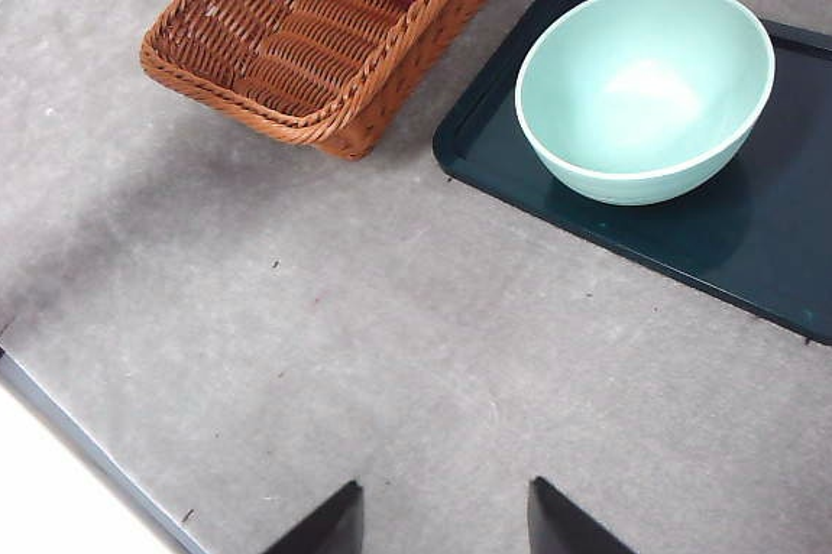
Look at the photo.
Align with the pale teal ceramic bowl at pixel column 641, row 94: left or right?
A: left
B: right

B

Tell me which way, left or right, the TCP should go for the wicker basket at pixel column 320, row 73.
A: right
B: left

B

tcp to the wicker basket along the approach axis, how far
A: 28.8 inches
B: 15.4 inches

B

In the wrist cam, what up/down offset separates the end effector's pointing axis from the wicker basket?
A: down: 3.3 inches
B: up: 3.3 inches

B

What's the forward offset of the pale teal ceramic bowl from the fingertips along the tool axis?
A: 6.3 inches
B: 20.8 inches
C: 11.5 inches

C

